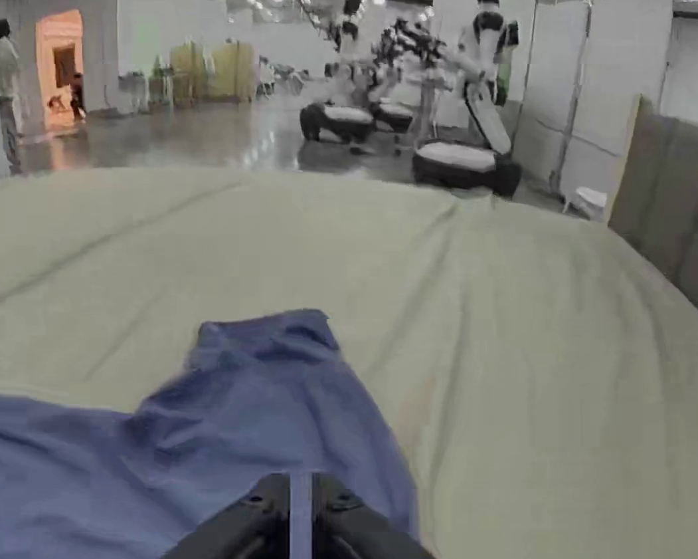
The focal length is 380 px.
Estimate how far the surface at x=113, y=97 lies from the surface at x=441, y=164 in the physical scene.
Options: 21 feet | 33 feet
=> 21 feet
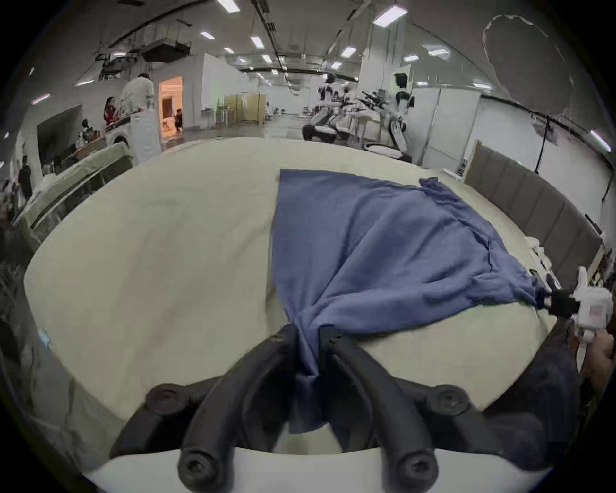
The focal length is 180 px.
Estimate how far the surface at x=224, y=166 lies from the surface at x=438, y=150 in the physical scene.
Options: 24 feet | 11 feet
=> 11 feet
